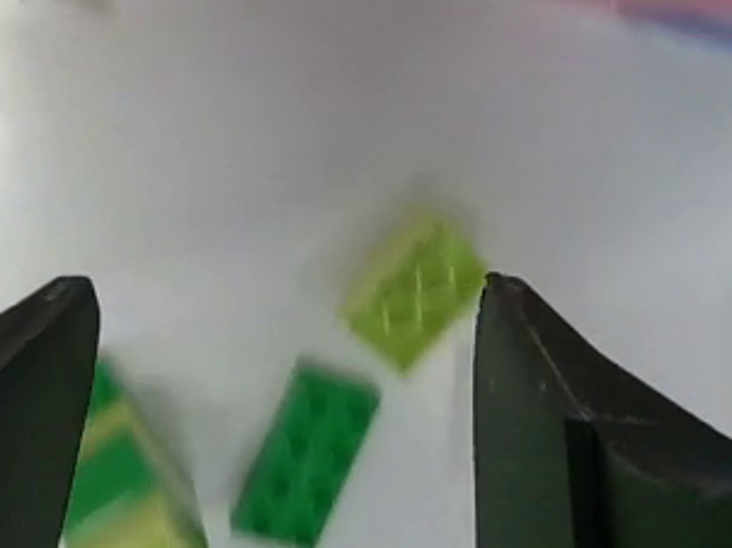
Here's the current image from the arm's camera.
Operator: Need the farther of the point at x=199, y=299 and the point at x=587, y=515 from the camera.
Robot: point at x=199, y=299
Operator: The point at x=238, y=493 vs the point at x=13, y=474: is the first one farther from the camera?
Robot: yep
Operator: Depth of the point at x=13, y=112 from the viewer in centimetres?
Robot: 28.5
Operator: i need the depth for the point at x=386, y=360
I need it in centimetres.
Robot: 31.8
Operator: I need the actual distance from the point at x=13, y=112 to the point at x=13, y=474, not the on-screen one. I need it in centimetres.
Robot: 20.4
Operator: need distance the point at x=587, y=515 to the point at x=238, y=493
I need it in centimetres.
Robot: 26.9
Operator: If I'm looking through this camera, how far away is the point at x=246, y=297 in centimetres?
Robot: 32.2
